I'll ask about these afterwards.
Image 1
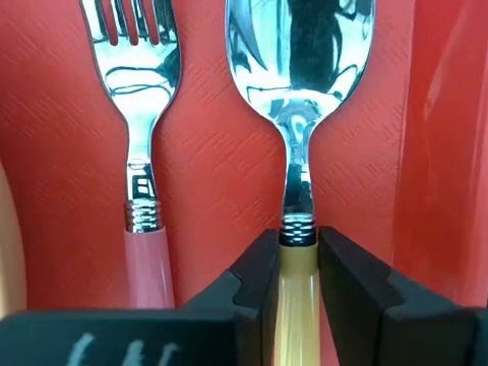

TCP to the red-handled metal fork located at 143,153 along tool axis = 0.8 centimeters
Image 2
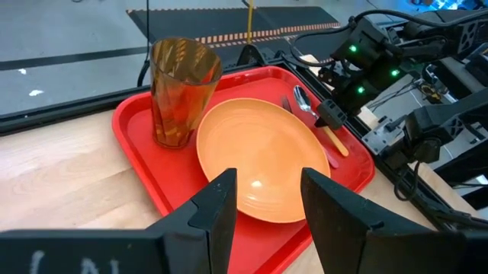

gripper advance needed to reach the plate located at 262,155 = 32.0 centimeters
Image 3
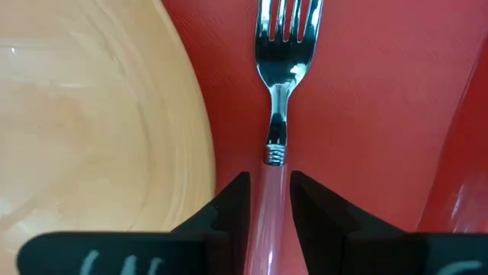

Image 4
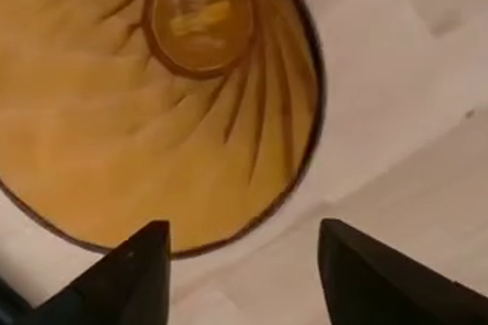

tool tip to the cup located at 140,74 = 15.3 centimeters
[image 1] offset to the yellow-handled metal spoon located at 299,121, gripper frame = right: 0.1 centimeters, up: 3.8 centimeters, forward: 0.6 centimeters
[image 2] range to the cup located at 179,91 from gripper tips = 21.9 centimeters
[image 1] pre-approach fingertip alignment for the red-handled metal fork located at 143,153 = left: 5.0 centimeters, up: 2.8 centimeters
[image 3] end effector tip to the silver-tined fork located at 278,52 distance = 5.4 centimeters
